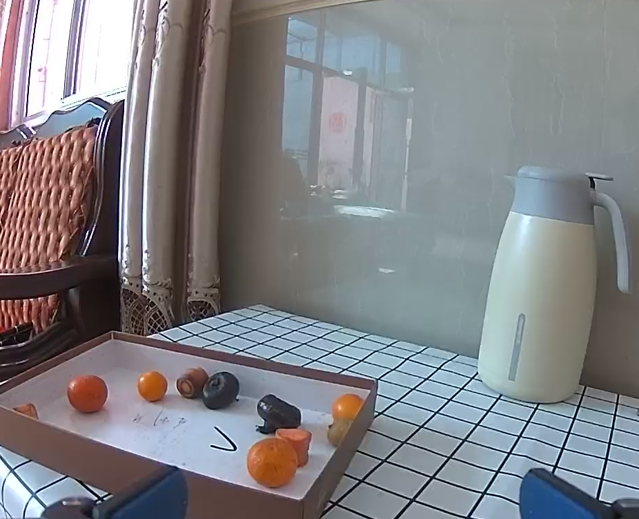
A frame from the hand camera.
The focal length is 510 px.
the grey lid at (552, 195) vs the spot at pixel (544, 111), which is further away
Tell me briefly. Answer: The spot at pixel (544, 111) is more distant.
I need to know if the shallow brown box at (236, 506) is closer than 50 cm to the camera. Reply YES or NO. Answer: YES.
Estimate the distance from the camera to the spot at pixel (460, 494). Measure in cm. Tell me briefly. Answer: About 37.7 cm.
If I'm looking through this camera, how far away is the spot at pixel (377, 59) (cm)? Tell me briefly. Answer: Its depth is about 78.5 cm.
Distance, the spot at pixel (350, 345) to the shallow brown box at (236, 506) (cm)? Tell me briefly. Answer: Looks like 43.5 cm.
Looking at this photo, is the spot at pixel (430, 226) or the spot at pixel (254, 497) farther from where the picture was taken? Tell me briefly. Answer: That would be the spot at pixel (430, 226).
